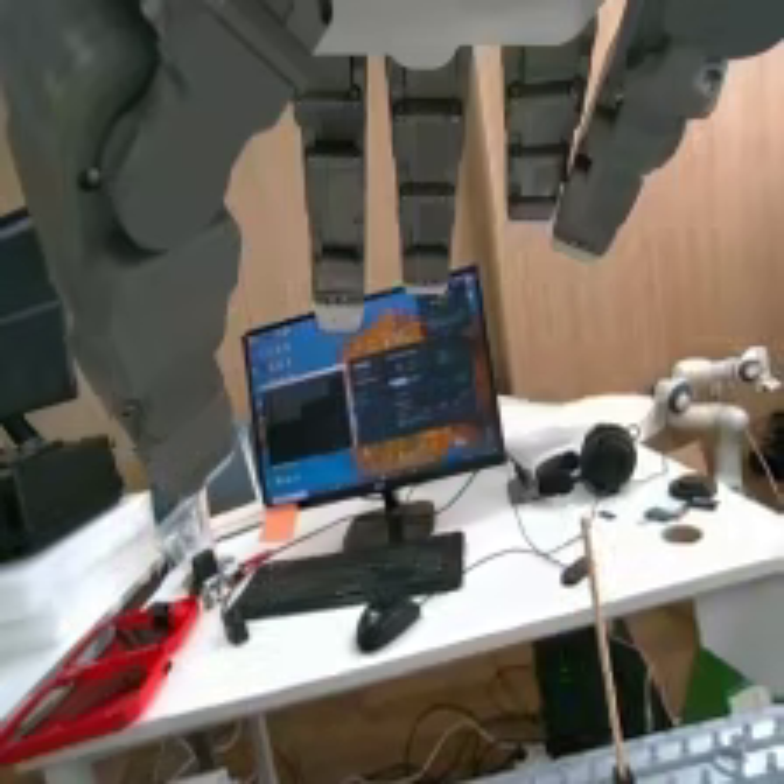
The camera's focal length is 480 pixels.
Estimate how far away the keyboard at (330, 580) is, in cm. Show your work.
Actual size ~ 43.9 cm
Edge pixels: (238, 595), (459, 561)
Apparent size = sqrt((459 - 238)**2 + (595 - 561)**2) = 224 px
Depth = focal length * actual size / apparent size = 480 * 43.9 / 224 = 94.1 cm
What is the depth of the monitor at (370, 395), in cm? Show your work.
Actual size ~ 54.2 cm
Edge pixels: (253, 413), (492, 377)
Apparent size = sqrt((492 - 253)**2 + (413 - 377)**2) = 242 px
Depth = focal length * actual size / apparent size = 480 * 54.2 / 242 = 107.5 cm
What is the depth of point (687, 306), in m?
2.549
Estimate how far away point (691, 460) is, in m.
1.919
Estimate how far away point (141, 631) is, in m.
0.910
